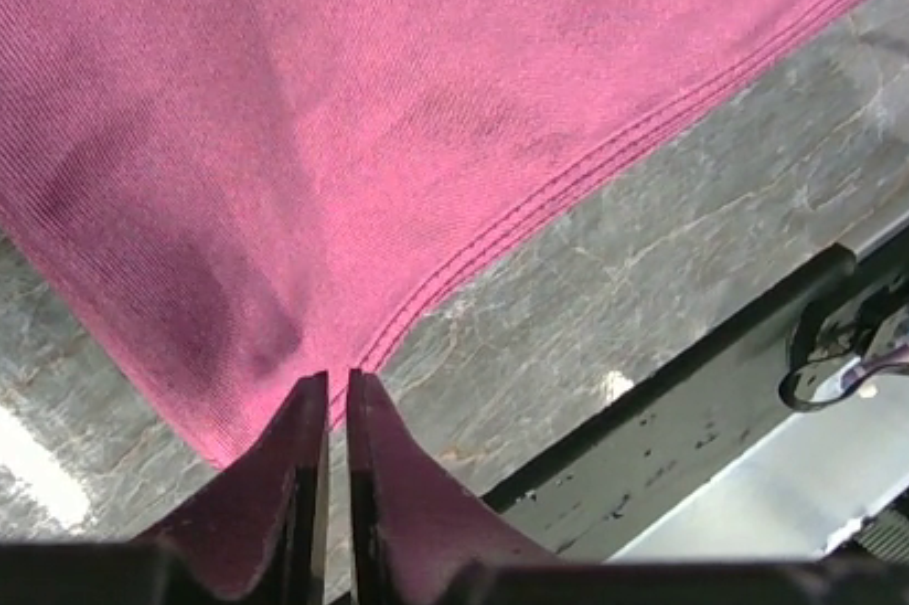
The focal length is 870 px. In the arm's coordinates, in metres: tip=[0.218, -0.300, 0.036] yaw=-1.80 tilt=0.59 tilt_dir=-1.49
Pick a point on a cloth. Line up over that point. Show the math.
Cloth: pixel (268, 34)
Going straight down, the gripper lands at: (273, 320)
Gap right in the image: about 0.004 m
Gap up in the image: about 0.055 m
Image right, in the arm's axes = (cos(yaw), sin(yaw)) = (cos(-1.80), sin(-1.80)) = (-0.227, -0.974)
Image up, in the arm's axes = (-sin(yaw), cos(yaw)) = (0.974, -0.227)
Move = gap right * image right + gap up * image up = 0.004 * (-0.227, -0.974) + 0.055 * (0.974, -0.227) = (0.053, -0.016) m
Goal = tip + move = (0.218, -0.300) + (0.053, -0.016) = (0.271, -0.316) m
Length of the move = sqrt(0.053^2 + (-0.016)^2) = 0.055 m
Lined up already (within 0.02 m)? 0.055 >= 0.02, so no
